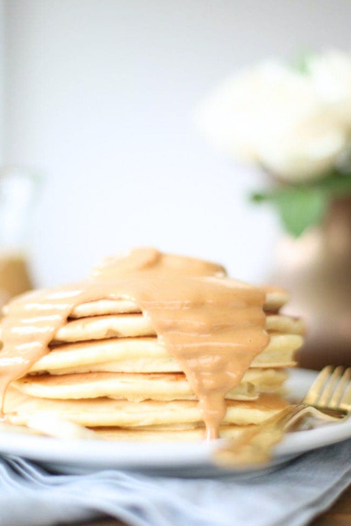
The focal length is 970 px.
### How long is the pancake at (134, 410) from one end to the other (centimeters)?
12.2 cm

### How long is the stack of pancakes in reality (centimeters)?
12.3 cm

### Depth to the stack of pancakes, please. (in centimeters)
41.7 cm

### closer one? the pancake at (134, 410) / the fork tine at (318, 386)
The pancake

